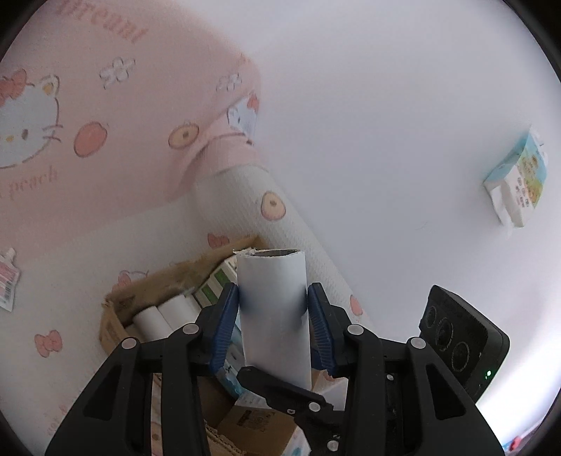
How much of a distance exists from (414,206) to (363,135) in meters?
0.21

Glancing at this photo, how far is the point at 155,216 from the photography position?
0.45 metres

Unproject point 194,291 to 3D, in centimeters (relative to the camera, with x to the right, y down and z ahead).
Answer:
(-13.9, 9.6, 33.4)

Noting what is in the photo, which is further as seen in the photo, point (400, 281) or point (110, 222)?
point (400, 281)

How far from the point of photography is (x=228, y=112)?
43.2cm

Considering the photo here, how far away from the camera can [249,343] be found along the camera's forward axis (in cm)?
11.6

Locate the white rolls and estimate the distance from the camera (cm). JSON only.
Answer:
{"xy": [158, 317], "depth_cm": 23.3}

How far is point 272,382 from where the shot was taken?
0.10 metres

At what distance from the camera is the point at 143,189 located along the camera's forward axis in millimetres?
400

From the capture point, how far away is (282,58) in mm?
455

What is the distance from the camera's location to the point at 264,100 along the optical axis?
0.50 meters

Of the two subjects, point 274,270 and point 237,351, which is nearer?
point 274,270

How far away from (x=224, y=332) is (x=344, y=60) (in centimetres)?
63.9

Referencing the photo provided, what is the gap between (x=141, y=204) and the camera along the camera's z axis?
0.42m

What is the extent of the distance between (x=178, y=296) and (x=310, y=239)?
26.8 centimetres

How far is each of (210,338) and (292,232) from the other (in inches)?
13.72

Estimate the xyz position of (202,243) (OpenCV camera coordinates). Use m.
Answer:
(-0.176, 0.024, 0.482)

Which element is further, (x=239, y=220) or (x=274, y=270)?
(x=239, y=220)
